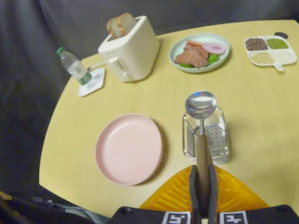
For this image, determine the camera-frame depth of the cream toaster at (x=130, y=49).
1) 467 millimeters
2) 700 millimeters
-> 1
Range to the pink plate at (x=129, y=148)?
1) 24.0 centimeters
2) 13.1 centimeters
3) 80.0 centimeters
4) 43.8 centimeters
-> 4
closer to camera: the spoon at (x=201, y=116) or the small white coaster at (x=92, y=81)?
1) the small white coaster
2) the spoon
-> 2
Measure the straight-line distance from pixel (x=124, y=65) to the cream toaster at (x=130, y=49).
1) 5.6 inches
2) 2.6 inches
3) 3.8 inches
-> 2
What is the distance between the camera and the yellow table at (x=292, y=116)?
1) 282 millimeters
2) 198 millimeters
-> 1
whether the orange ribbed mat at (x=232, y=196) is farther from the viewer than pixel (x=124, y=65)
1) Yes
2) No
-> 2
